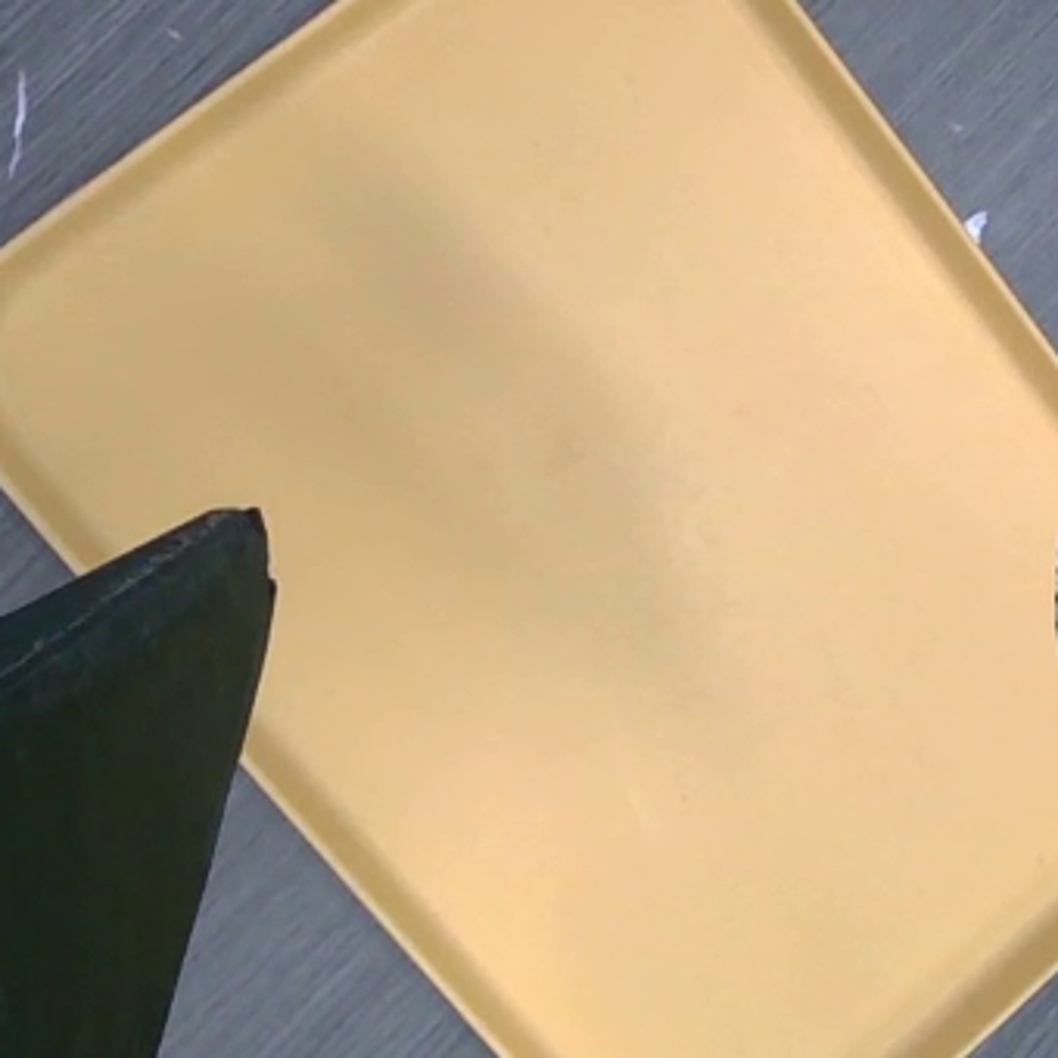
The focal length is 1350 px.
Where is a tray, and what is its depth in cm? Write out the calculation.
Position in the image: (530, 297)
Edge pixels: (261, 62), (988, 1031)
Size in pixels = √((988 − 261)² + (1031 − 62)²) = 1211 px
True size ≈ 31.2 cm
Depth = focal length × true size ÷ size in pixels = 1350 × 31.2 ÷ 1211 = 34.8 cm
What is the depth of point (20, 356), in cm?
31.7
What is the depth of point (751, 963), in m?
0.351
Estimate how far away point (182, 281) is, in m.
0.324
